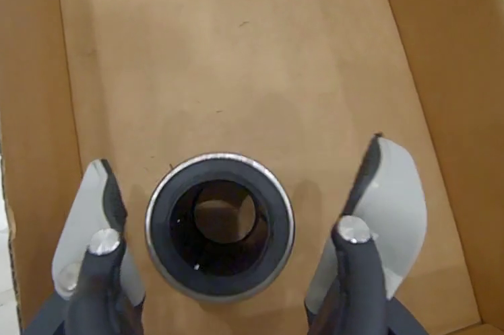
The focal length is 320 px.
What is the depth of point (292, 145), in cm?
18.2
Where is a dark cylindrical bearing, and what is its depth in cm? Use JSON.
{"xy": [217, 218], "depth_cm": 17.6}
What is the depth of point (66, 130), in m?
0.171
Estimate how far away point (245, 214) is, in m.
0.176
